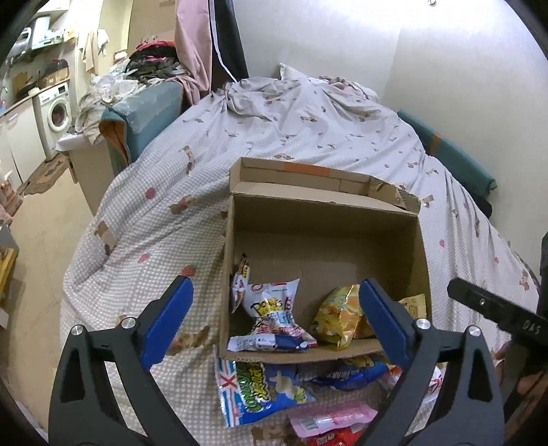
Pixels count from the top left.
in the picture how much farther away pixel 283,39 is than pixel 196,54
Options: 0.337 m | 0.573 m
0.337 m
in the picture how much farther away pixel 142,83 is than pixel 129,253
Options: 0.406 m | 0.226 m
0.226 m
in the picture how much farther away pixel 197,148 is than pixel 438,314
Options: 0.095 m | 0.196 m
0.196 m
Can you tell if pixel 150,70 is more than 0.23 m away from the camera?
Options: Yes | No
Yes
